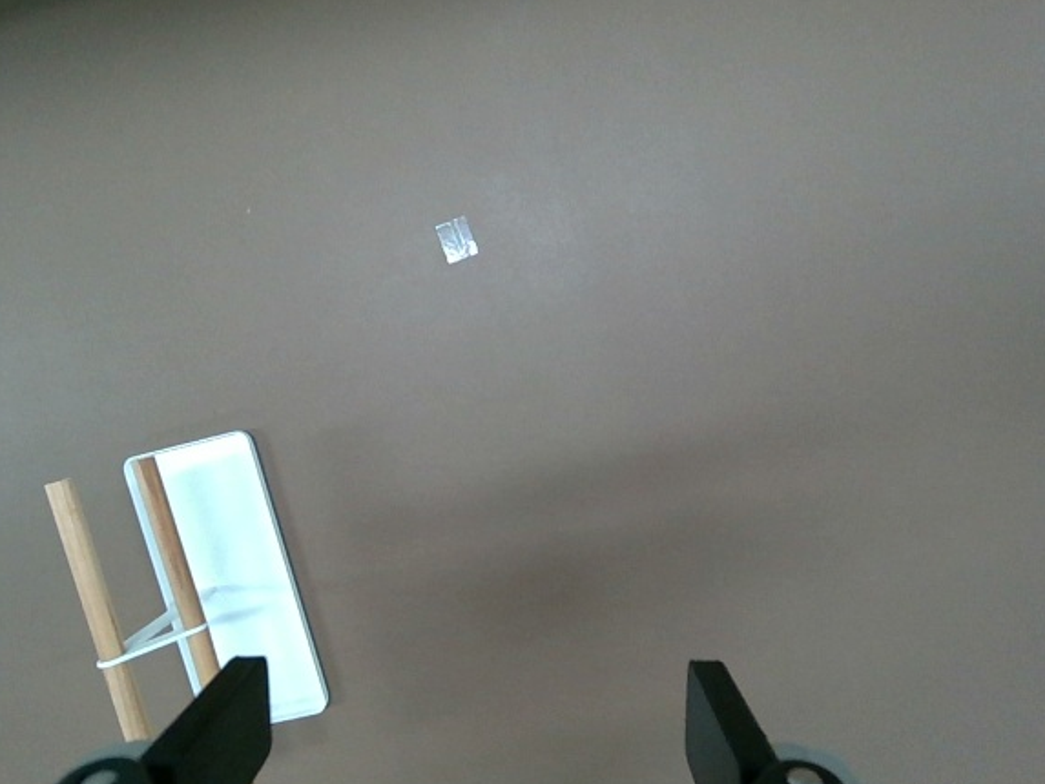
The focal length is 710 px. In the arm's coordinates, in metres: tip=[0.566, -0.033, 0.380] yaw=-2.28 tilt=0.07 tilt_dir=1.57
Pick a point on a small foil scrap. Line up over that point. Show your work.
Small foil scrap: at (456, 239)
Going straight down, the gripper lands at: (540, 419)
Gap right in the picture ≈ -0.062 m
Gap up in the picture ≈ 0.138 m
Picture right, in the arm's axes = (cos(yaw), sin(yaw)) = (cos(-2.28), sin(-2.28)) = (-0.651, -0.759)
Picture up, in the arm's axes = (-sin(yaw), cos(yaw)) = (0.759, -0.651)
Move = gap right × picture right + gap up × picture up = -0.062 × (-0.651, -0.759) + 0.138 × (0.759, -0.651) = (0.145, -0.043) m
Target = tip + move = (0.566, -0.033) + (0.145, -0.043) = (0.711, -0.076) m
Length of the move = √(0.145² + (-0.043)²) = 0.151 m
Lined up before the move (within 0.02 m)? 0.151 ≥ 0.02, so no
